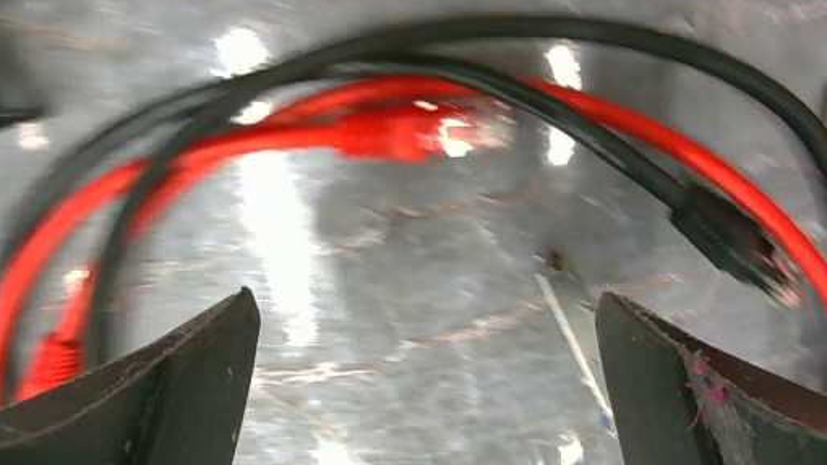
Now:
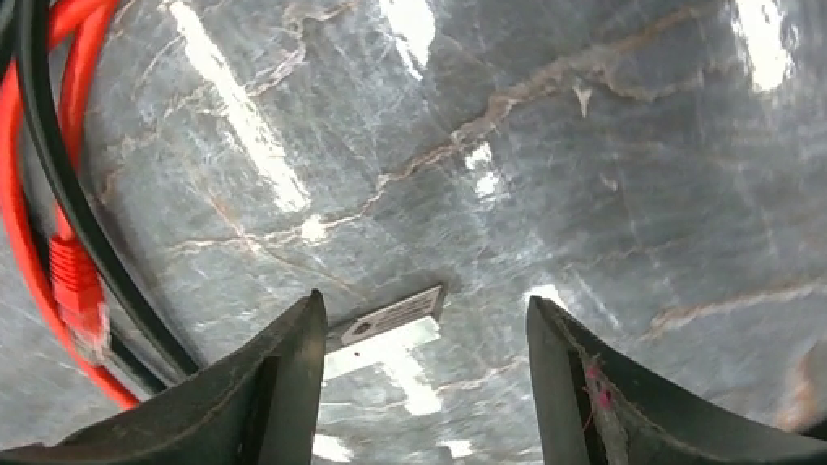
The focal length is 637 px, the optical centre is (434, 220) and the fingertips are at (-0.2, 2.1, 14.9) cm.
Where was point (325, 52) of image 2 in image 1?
[399, 238]
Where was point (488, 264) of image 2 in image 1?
[470, 430]
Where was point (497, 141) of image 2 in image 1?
[510, 334]
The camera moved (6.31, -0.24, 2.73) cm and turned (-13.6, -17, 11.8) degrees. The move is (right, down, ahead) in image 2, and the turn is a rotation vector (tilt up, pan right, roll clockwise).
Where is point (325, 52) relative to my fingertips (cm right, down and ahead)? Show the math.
In image 1: (399, 238)
Lens distortion: small
Corrected for the turn = (399, 238) rotated by (13.6, 17, -11.8) degrees = (580, 70)
Disparity in x = 580 - 325 = 255 px
Pixels from centre = 580 - 434 = 146 px
Depth = (focal length × move right - pixels from centre × move ahead) / disparity = (637 × 6.31 - 146 × 2.73) / 255 = (4019.47 - 398.58) / 255 = 3620.89 / 255 = 14.2 cm
Right of the camera = (x - centre x) × depth / focal length = (325 - 434) × 14.2 / 637 = -2.4 cm
Down from the camera = (y - centre y) × depth / focal length = (52 - 220) × 14.2 / 637 = -3.7 cm
Offset = (right, down, depth) - fingertips = (-2.4, -3.7, 14.2) - (-0.2, 2.1, 14.9) = (-2.2, -5.8, -0.7) cm
Between the fingers? no
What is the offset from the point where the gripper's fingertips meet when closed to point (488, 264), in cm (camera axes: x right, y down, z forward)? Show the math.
In image 1: (470, 430)
Lens distortion: small
Corrected for the turn = (470, 430) rotated by (13.6, 17, -11.8) degrees = (691, 249)
Disparity in x = 691 - 488 = 203 px
Pixels from centre = 691 - 434 = 257 px
Depth = (focal length × move right - pixels from centre × move ahead) / disparity = (637 × 6.31 - 257 × 2.73) / 203 = (4019.47 - 701.61) / 203 = 3317.86 / 203 = 16.3 cm
Right of the camera = (x - centre x) × depth / focal length = (488 - 434) × 16.3 / 637 = 1.4 cm
Down from the camera = (y - centre y) × depth / focal length = (264 - 220) × 16.3 / 637 = 1.1 cm
Offset = (right, down, depth) - fingertips = (1.4, 1.1, 16.3) - (-0.2, 2.1, 14.9) = (1.6, -1.0, 1.4) cm
Between the fingers? no
